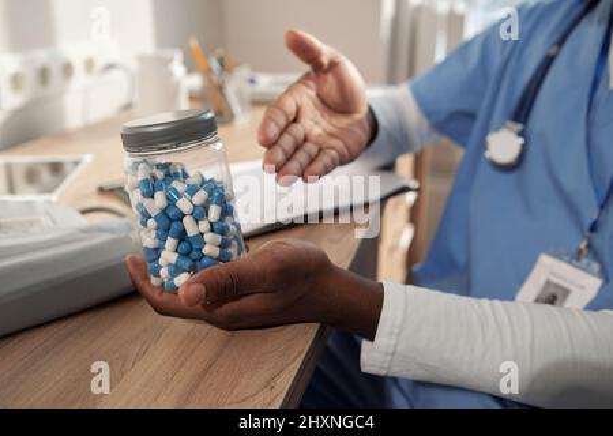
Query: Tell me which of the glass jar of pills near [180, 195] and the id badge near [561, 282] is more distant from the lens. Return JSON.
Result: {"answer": "id badge"}
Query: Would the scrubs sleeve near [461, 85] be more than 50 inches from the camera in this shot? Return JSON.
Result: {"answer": false}
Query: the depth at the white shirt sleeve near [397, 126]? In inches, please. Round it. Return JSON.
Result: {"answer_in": 39}
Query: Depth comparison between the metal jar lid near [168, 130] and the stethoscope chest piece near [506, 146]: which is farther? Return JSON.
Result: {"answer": "stethoscope chest piece"}
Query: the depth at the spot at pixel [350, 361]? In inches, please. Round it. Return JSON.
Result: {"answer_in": 37}
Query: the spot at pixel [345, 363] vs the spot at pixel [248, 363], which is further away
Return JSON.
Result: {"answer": "spot at pixel [345, 363]"}
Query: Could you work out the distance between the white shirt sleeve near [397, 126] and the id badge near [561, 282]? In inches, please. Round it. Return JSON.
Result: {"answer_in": 11}
